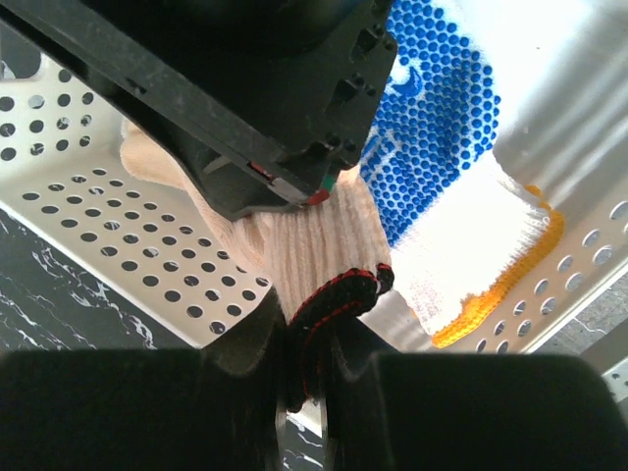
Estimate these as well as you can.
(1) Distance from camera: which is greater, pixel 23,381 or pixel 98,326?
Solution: Pixel 98,326
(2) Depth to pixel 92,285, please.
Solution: 353 millimetres
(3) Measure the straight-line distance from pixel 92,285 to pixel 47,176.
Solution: 149 millimetres
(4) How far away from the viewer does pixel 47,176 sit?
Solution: 235 millimetres
